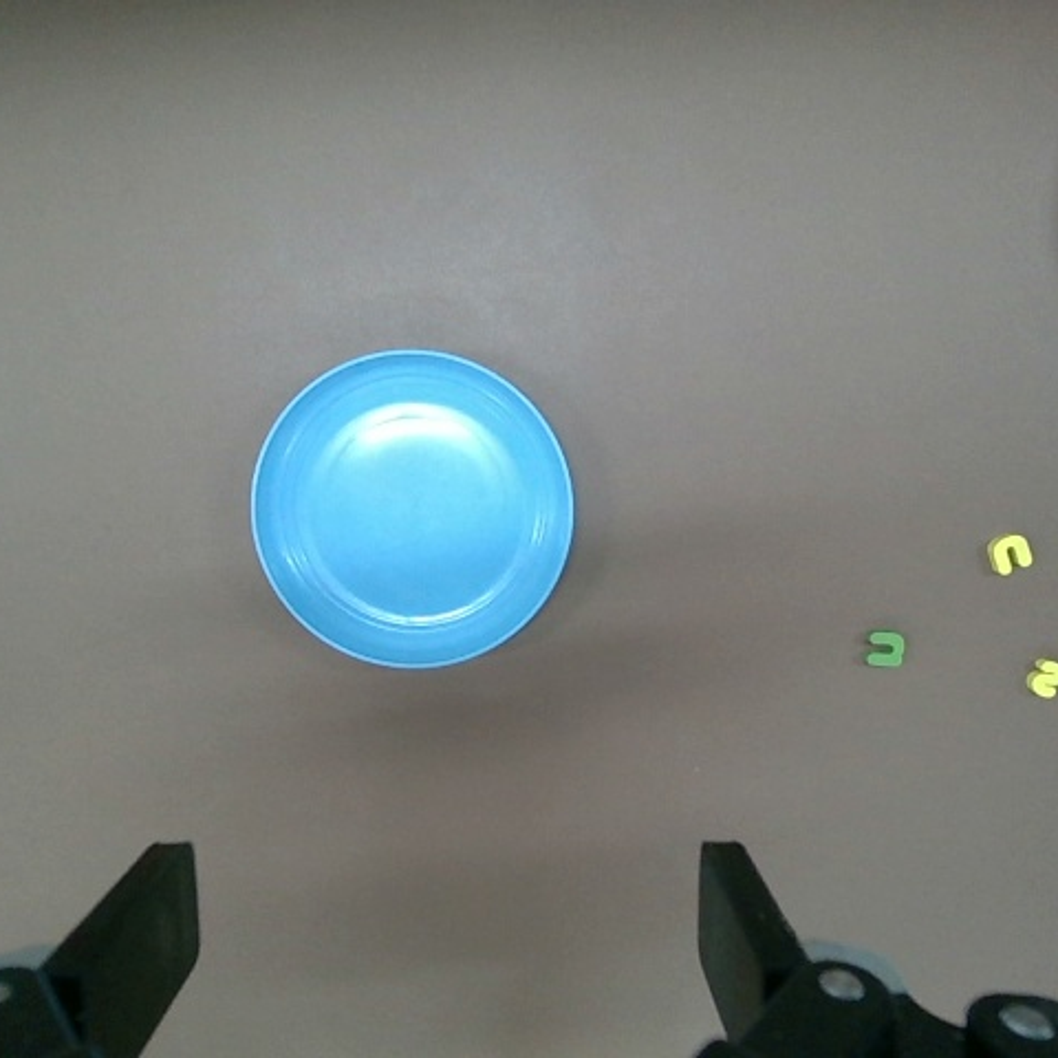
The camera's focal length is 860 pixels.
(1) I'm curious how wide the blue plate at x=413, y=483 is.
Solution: ~19.6 centimeters
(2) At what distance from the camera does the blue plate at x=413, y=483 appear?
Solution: ~54.3 centimeters
